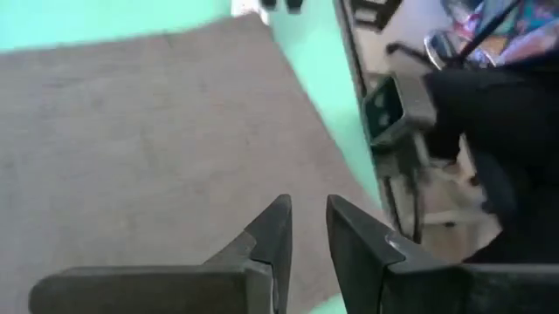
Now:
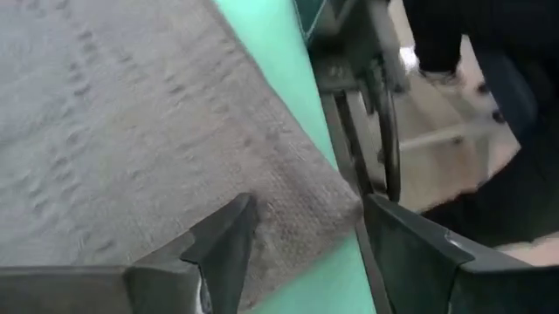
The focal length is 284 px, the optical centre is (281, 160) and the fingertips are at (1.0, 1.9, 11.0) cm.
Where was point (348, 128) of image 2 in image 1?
[390, 199]
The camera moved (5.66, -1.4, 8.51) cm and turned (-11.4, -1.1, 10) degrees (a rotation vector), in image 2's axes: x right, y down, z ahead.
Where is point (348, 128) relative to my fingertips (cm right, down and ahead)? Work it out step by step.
Match in image 1: (390, 199)
Lens distortion: small
With the camera's turn undone = (390, 199) rotated by (11.4, 1.1, -10) degrees = (396, 122)
Disparity in x = 396 - 348 = 48 px
Pixels from centre = 396 - 281 = 115 px
Depth = (focal length * move right - pixels from centre * move ahead) / disparity = (284 * 5.66 - 115 * 8.51) / 48 = (1607.44 - 978.65) / 48 = 628.79 / 48 = 13.1 cm
Right of the camera = (x - centre x) * depth / focal length = (348 - 281) * 13.1 / 284 = 3.1 cm
Down from the camera = (y - centre y) * depth / focal length = (128 - 160) * 13.1 / 284 = -1.5 cm
From the fingertips = (right, down, depth) - fingertips = (3.1, -1.5, 13.1) - (1.0, 1.9, 11.0) = (2.1, -3.4, 2.1) cm
Between the fingers? no
